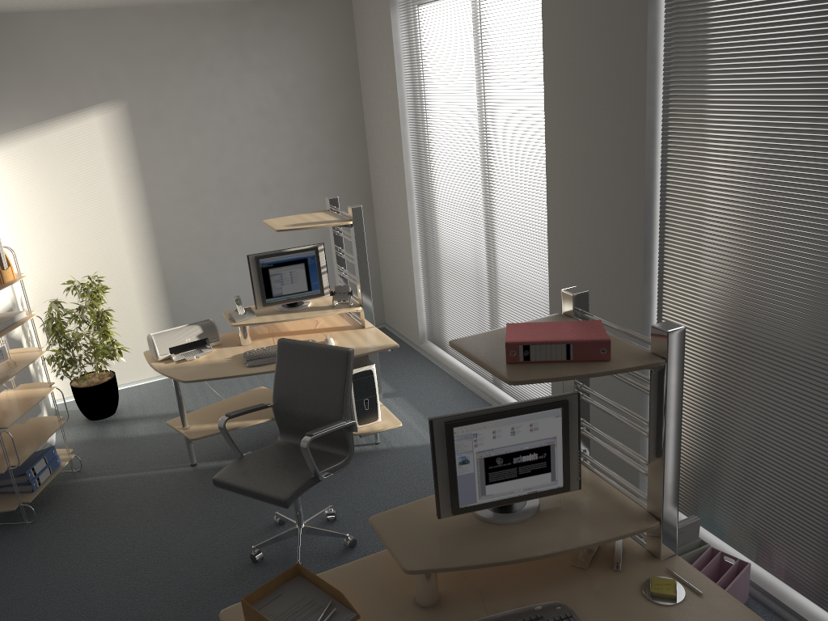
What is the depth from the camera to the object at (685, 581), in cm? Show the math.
Edges: (666, 569), (702, 595)
True size parallel to the image plane ≈ 14.5 cm
Size in pixels = √((702 - 666)² + (595 - 569)²) = 44 px
Focal length ≈ 720 px
Distance from the camera = focal length · true size / size in pixels = 720 · 14.5 / 44 = 237.3 cm
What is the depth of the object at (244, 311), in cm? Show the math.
Edges: (234, 296), (255, 317)
True size parallel to the image plane ≈ 19.3 cm
Size in pixels = √((255 - 234)² + (317 - 296)²) = 30 px
Distance from the camera = focal length · true size / size in pixels = 720 · 19.3 / 30 = 463.2 cm
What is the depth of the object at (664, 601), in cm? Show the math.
Edges: (641, 591), (685, 591)
True size parallel to the image plane ≈ 14.0 cm
Size in pixels = 685 - 641 = 44 px
Distance from the camera = focal length · true size / size in pixels = 720 · 14.0 / 44 = 229.1 cm
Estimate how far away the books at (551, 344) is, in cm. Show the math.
Edges: (505, 342), (610, 339)
True size parallel to the image plane ≈ 34.4 cm
Size in pixels = √((610 - 505)² + (342 - 339)²) = 105 px
Distance from the camera = focal length · true size / size in pixels = 720 · 34.4 / 105 = 235.9 cm
